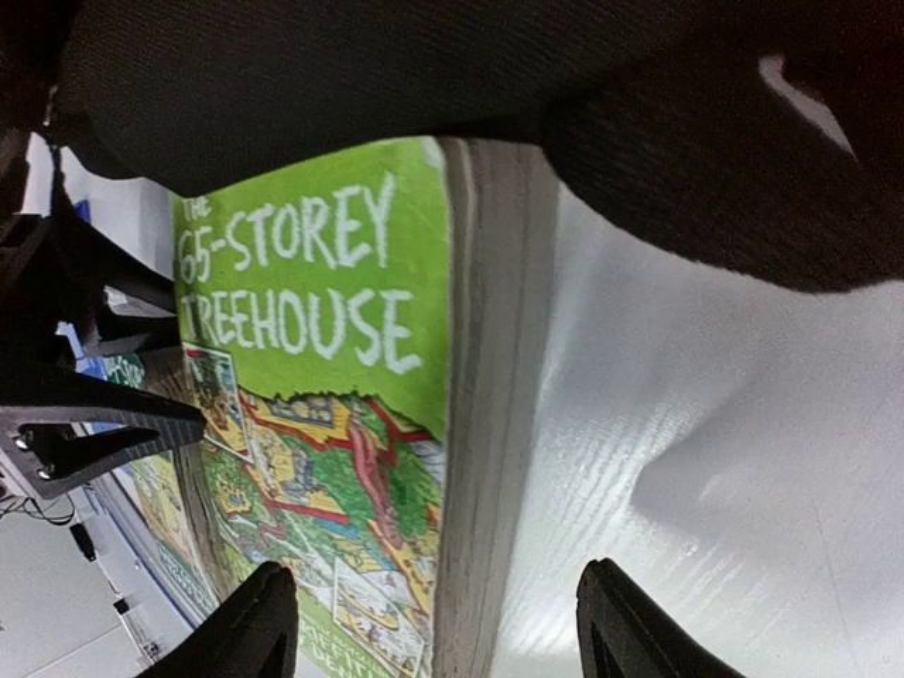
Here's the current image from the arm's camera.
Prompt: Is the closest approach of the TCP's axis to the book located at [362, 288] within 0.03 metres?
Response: No.

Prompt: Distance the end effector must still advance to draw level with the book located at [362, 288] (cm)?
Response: 3.1

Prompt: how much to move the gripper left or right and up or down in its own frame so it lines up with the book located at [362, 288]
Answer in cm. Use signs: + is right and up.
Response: (-1.8, 5.3)

